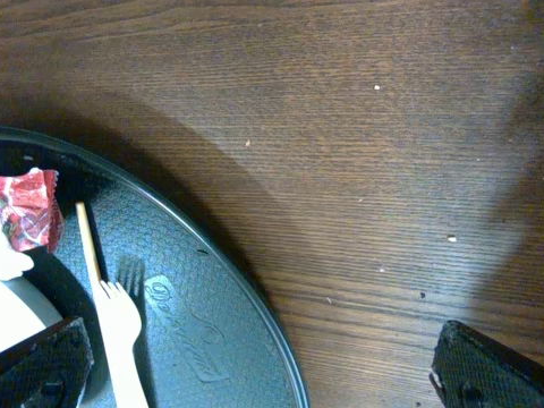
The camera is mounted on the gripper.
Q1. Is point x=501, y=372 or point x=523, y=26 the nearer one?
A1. point x=501, y=372

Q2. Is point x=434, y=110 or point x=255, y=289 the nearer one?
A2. point x=434, y=110

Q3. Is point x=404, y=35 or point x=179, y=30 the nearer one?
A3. point x=404, y=35

